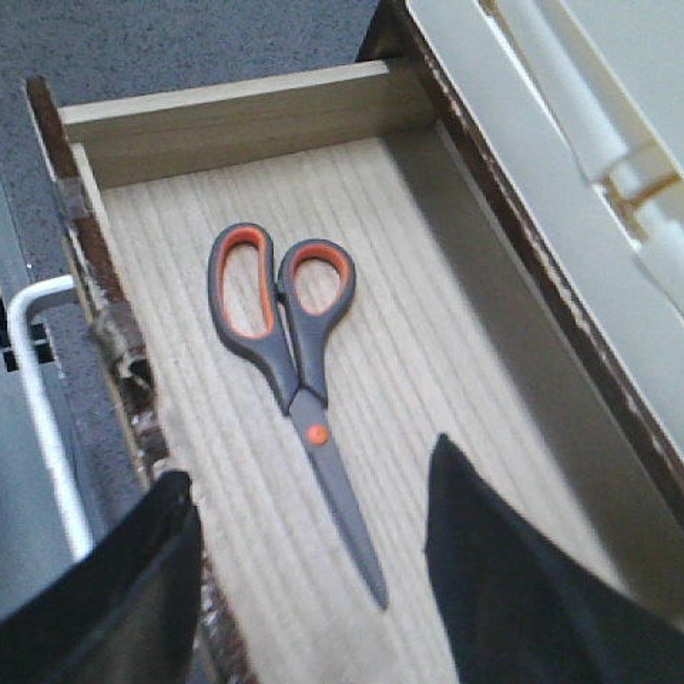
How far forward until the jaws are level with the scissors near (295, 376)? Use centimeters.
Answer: 20.3 centimeters from the fingertips.
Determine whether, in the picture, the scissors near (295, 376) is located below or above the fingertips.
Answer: The scissors near (295, 376) appears above the fingertips in the picture.
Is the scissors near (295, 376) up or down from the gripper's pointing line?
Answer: Move down.
